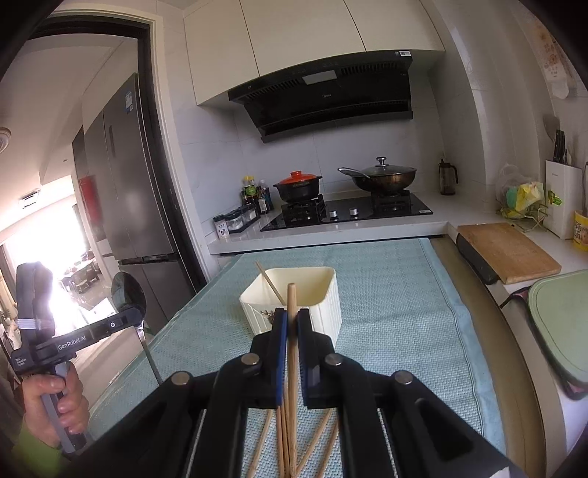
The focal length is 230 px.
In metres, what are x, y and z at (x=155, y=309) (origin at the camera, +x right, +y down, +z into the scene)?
(-0.975, 0.395, 1.387)

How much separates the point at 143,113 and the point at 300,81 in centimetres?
76.2

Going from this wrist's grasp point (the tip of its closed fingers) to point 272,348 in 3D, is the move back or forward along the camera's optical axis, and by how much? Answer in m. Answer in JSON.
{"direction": "back", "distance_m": 0.044}

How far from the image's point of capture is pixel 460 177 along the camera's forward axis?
0.844 metres

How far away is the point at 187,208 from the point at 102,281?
455.1 centimetres

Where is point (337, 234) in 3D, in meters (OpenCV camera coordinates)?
(0.172, -0.075, 0.811)

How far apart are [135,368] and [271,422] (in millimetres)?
381

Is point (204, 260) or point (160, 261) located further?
point (160, 261)

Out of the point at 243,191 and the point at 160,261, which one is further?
the point at 243,191

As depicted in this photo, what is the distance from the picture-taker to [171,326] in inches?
22.22

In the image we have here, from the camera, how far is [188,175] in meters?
0.911

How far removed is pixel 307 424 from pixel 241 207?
1.098m

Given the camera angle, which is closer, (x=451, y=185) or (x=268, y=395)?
(x=268, y=395)

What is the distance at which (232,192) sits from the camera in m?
1.240

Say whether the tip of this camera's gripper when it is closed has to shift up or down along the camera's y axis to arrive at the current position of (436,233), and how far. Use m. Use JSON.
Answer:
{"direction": "up", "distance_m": 0.113}

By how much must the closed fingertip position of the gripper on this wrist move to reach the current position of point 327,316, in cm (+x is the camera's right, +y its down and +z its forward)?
(6.0, 6.5, 23.0)

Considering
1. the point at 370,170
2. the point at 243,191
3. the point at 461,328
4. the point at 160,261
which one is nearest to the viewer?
the point at 461,328

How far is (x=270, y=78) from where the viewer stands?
2.605 ft

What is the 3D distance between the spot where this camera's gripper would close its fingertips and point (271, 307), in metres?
0.239

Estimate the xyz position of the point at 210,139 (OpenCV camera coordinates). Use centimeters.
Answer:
(-43.5, -62.2, 105.6)

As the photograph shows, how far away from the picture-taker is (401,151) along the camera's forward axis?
3.531ft

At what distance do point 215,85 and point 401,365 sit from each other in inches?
51.11

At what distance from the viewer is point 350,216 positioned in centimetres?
93.1

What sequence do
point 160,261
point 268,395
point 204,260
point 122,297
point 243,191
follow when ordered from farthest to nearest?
point 243,191
point 160,261
point 204,260
point 122,297
point 268,395

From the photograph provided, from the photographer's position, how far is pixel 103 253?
1984mm

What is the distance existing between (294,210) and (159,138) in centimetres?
73.6

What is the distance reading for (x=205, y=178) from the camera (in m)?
1.025
